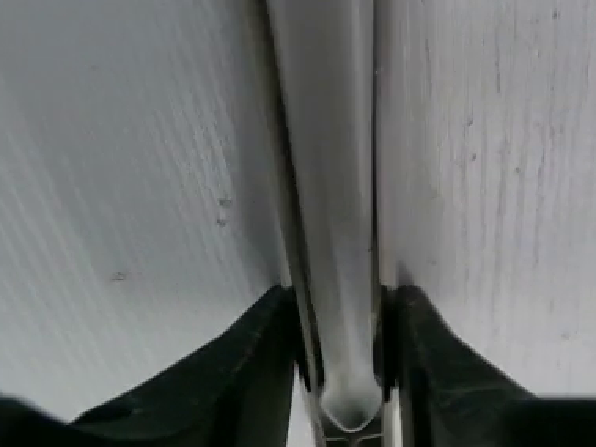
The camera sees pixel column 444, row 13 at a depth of 112 millimeters.
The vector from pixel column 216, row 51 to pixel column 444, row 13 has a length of 44 millimeters.
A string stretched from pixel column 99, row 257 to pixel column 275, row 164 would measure 50 millimeters.
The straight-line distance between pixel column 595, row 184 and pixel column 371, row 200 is 49 millimeters.
